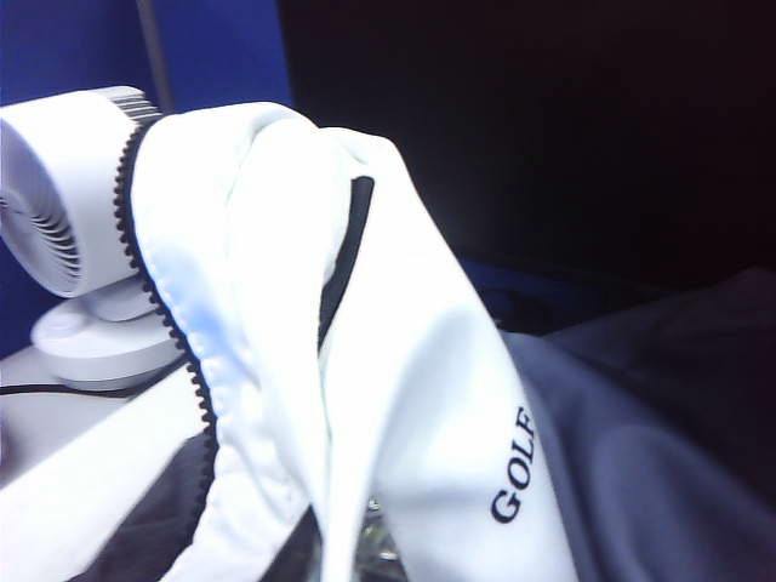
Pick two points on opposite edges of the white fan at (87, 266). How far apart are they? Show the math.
True span ≈ 31.5 cm
Edge pixels: (73, 92), (98, 390)
Span in the image = √((98 - 73)² + (390 - 92)²) = 299 px
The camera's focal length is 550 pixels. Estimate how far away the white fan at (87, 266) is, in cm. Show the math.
Depth = focal length × true span / span in the image = 550 × 31.5 / 299 = 57.9 cm
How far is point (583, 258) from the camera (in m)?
0.39
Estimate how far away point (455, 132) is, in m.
0.40
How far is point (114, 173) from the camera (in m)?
0.53
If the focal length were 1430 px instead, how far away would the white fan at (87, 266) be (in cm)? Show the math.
Depth = focal length × true span / span in the image = 1430 × 31.5 / 299 = 150.7 cm
